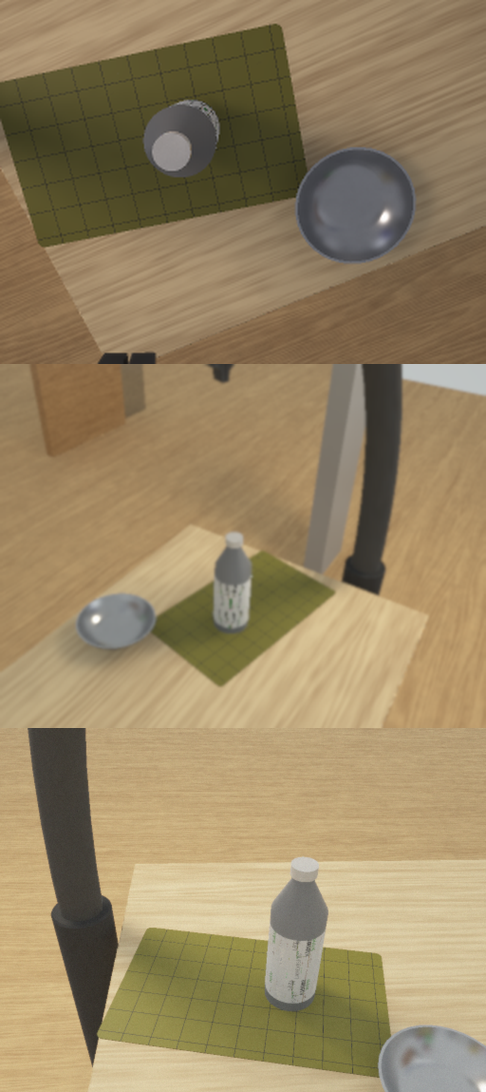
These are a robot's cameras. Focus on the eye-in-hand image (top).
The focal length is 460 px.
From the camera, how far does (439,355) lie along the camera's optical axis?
1.54 m

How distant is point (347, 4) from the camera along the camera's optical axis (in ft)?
1.73

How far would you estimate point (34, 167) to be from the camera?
55.6cm

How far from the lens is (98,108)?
54.3 centimetres

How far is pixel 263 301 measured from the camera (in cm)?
60.4

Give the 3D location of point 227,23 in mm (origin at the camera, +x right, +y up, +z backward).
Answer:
(-18, 185, -527)

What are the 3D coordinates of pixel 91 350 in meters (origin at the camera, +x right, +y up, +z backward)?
(-0.499, -0.551, -1.505)

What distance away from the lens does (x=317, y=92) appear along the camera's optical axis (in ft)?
1.79

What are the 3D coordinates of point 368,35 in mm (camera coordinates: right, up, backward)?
(146, 172, -534)

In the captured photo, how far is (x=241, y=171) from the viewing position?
1.852 feet

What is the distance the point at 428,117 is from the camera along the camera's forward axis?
1.828 feet

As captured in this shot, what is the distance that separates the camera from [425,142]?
564 millimetres
